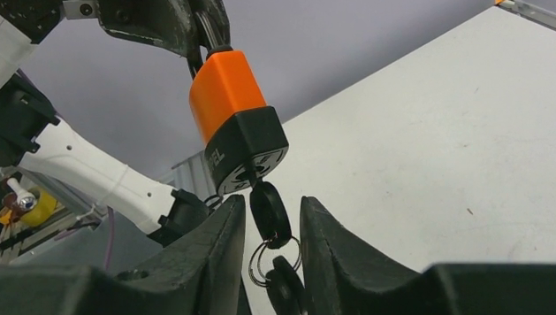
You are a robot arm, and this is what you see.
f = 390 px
pixel (498, 314) distance from lens: 0.031 m
pixel (184, 246) distance to camera: 0.093 m
viewer distance to pixel (66, 224): 0.900 m
farther from viewpoint pixel (252, 10) vs pixel (542, 159): Pixel (252, 10)
distance from camera to pixel (460, 247): 0.509 m
camera range to pixel (123, 12): 0.191 m
